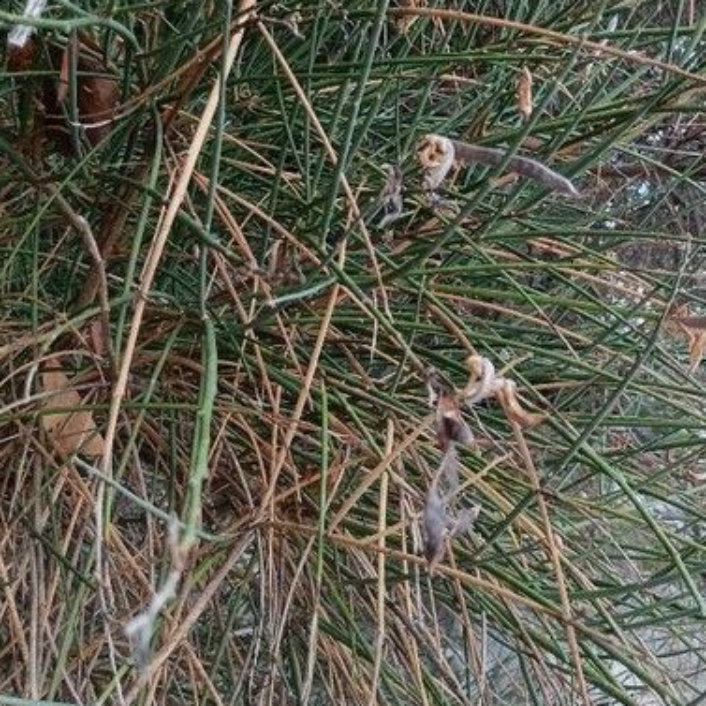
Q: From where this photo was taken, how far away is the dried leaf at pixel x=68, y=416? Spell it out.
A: sixty-one centimetres
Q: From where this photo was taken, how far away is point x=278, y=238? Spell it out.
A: sixty-four centimetres
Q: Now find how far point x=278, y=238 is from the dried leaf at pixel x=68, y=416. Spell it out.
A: nine centimetres
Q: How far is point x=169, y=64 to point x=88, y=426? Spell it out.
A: twelve centimetres
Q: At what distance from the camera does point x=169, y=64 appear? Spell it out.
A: sixty-one centimetres
